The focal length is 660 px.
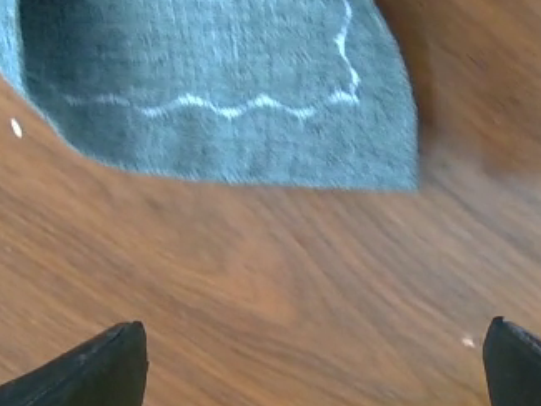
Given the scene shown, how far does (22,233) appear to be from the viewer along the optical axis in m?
0.247

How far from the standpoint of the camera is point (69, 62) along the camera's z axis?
201 millimetres

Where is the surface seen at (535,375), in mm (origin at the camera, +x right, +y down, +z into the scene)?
(47, 31, 112)

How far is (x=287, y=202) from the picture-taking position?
208 mm

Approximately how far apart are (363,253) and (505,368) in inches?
3.20

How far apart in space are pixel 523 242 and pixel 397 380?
7.0 cm

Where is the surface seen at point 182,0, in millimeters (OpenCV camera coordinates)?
(-24, -56, 189)

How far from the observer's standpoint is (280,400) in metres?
0.246

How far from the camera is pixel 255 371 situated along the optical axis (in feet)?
0.800

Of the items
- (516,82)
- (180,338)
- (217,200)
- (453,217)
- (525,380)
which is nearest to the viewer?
(525,380)

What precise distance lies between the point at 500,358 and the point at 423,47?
0.278 ft

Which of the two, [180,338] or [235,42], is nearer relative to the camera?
[235,42]

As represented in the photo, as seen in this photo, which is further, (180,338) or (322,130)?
(180,338)

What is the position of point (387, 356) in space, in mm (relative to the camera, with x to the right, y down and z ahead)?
(41, 54, 222)

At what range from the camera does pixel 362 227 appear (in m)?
0.204

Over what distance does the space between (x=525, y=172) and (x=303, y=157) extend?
0.063 meters

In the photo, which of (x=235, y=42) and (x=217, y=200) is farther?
(x=217, y=200)

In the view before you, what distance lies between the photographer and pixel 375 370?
22.7cm

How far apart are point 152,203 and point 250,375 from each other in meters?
0.075

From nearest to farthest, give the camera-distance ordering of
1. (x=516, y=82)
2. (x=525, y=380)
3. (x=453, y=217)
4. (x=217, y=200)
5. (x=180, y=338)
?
(x=525, y=380)
(x=516, y=82)
(x=453, y=217)
(x=217, y=200)
(x=180, y=338)

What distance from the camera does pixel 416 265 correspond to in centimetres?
20.3

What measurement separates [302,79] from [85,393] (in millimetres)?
107

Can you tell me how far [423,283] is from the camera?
206mm
